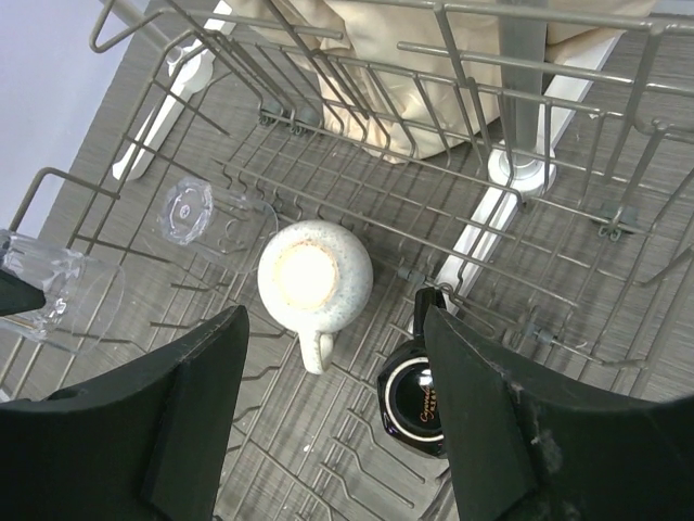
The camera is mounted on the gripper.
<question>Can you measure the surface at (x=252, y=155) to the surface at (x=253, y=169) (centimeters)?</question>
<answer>1.8cm</answer>
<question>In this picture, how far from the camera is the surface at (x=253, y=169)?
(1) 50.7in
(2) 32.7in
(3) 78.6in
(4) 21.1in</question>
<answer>(4)</answer>
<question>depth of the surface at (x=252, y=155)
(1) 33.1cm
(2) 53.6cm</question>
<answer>(2)</answer>
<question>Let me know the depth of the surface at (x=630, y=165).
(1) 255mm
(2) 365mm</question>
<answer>(2)</answer>
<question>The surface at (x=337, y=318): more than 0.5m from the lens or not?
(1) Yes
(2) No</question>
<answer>(2)</answer>
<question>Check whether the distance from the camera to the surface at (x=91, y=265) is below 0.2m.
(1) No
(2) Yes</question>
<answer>(1)</answer>
